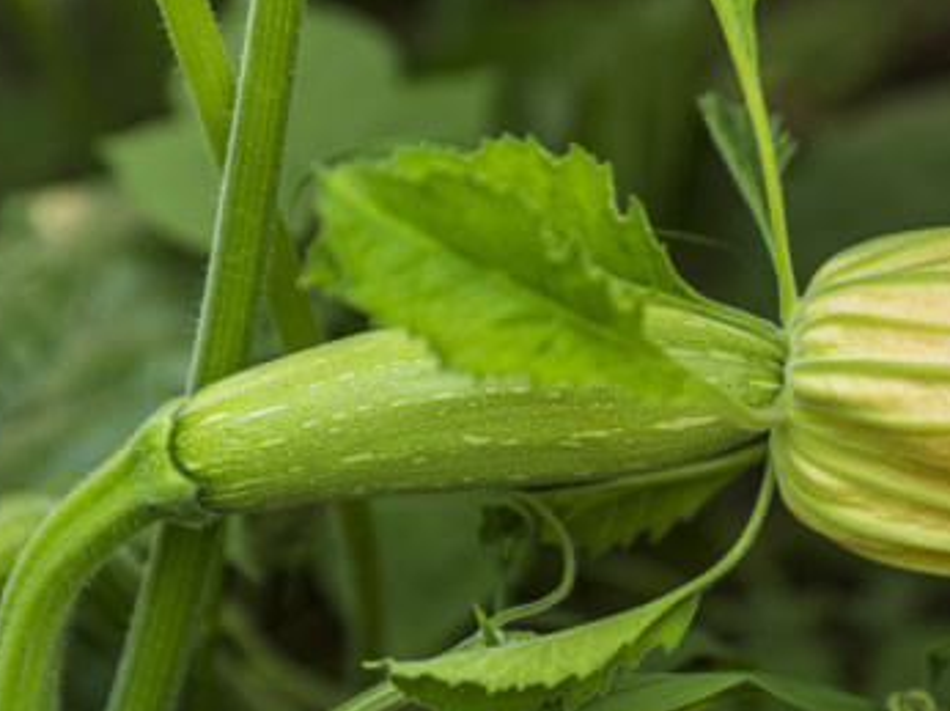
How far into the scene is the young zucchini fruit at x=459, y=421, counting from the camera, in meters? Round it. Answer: The depth is 0.33 m.
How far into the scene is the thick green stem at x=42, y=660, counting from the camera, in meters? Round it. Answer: The depth is 0.36 m.
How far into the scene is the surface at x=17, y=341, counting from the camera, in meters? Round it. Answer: The depth is 0.46 m.
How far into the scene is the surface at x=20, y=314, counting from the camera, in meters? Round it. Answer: The depth is 0.46 m.
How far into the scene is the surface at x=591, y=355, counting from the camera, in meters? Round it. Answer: The depth is 0.31 m.
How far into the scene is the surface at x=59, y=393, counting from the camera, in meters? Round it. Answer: The depth is 0.45 m.
